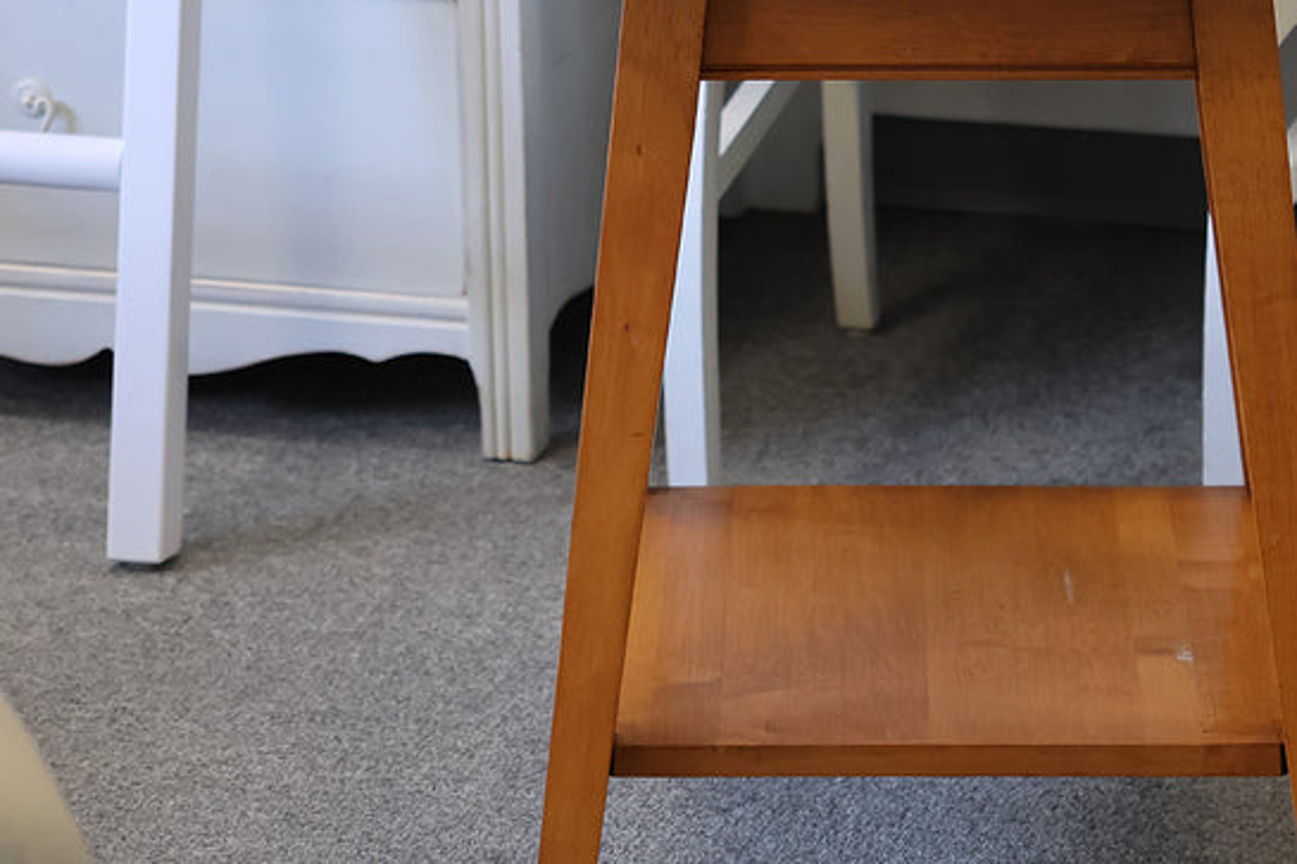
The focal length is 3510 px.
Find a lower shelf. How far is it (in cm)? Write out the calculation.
Pixel: (948, 631)
Edges: (629, 631), (1267, 631)
Size in pixels = 1267 - 629 = 638 px
Actual size: about 33.1 cm
Depth = focal length * actual size / size in pixels = 3510 * 33.1 / 638 = 182.1 cm
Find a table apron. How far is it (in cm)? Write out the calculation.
Pixel: (950, 20)
Edges: (707, 24), (1188, 20)
Size in pixels = sqrt((1188 - 707)^2 + (24 - 20)^2) = 481 px
Actual size: about 22.3 cm
Depth = focal length * actual size / size in pixels = 3510 * 22.3 / 481 = 162.7 cm
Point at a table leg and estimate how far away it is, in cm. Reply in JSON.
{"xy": [610, 451], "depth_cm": 167.7}
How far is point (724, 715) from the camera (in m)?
1.754
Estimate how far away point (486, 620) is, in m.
2.151
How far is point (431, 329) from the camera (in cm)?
235.3
